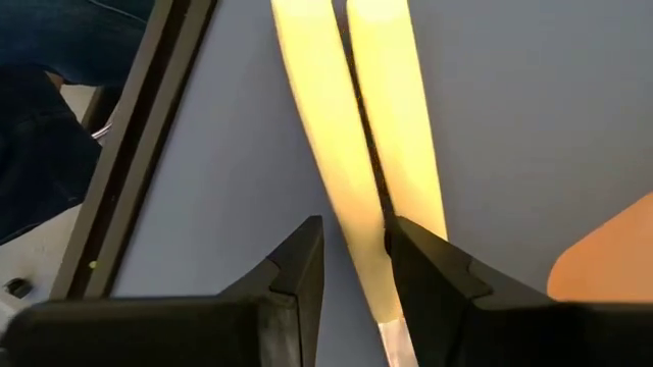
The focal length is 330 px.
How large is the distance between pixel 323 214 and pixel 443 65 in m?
0.064

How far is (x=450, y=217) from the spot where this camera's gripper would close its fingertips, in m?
0.033

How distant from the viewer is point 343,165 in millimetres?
103

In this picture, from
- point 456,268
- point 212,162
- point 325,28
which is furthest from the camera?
point 212,162

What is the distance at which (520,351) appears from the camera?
0.149 ft

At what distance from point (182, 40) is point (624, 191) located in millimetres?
156

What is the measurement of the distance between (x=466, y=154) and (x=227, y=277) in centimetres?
9.5

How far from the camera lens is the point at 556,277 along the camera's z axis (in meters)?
0.110

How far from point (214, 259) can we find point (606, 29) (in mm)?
152

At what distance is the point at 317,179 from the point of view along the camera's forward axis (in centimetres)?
11.6

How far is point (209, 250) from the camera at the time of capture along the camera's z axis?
12.0 centimetres

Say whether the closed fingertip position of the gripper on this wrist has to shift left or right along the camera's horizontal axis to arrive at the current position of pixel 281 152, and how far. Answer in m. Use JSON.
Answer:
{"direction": "left", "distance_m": 0.026}

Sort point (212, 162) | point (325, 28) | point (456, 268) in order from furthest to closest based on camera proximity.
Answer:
1. point (212, 162)
2. point (325, 28)
3. point (456, 268)

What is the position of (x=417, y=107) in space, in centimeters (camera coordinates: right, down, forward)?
(2.8, -2.2, 10.0)

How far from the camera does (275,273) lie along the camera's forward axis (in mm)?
70

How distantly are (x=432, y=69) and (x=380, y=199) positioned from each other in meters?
0.047

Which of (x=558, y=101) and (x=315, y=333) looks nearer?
(x=315, y=333)

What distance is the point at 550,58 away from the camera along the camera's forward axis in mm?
107

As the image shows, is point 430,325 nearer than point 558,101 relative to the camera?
Yes

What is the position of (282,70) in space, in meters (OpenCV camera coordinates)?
(-0.015, -0.038, 0.114)

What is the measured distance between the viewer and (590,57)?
0.348 feet

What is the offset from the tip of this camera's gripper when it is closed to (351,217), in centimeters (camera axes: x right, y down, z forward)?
(-0.2, -0.7, -0.2)

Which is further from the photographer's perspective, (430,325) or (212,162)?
(212,162)

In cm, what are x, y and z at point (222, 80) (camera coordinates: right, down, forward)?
(-3.5, -3.5, 11.6)

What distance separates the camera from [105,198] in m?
0.121

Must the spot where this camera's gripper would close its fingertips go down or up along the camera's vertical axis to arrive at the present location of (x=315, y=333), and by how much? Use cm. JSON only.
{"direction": "down", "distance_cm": 2.1}

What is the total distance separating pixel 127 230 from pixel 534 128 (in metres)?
0.146
